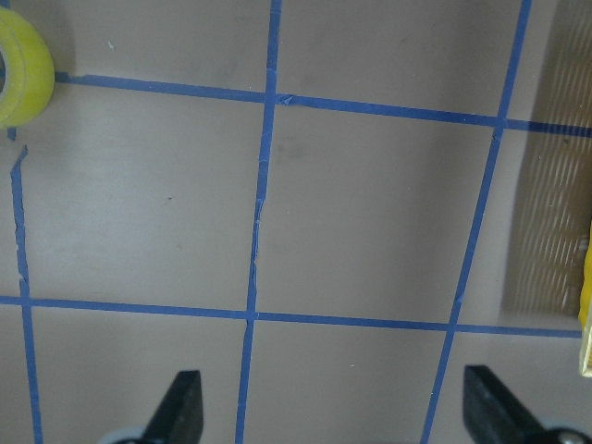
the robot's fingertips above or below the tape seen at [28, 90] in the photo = below
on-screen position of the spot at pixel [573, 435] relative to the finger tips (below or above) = below
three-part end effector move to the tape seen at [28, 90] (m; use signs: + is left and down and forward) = (+0.25, -0.15, +0.23)
